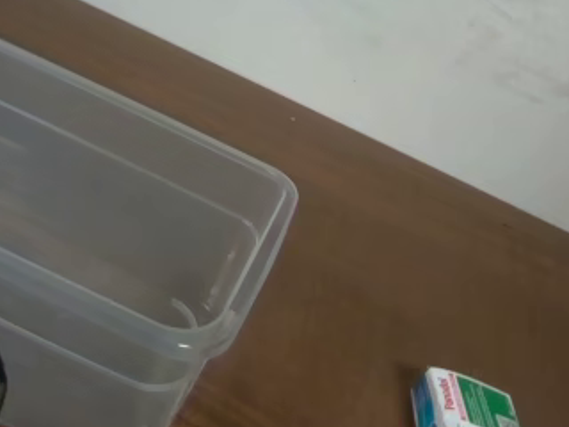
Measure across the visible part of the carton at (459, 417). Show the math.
Physical size ≈ 5.5 cm
Endpoints: (413, 417), (516, 417)
Apparent size = 516 - 413 = 103 px
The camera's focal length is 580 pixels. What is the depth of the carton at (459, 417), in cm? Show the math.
Distance = focal length × physical size / apparent size = 580 × 5.5 / 103 = 31.0 cm
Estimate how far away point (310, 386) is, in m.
0.317
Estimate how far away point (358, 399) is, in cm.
32.2
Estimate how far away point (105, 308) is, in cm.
18.9
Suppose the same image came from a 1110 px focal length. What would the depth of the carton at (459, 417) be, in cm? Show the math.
Distance = focal length × physical size / apparent size = 1110 × 5.5 / 103 = 59.3 cm
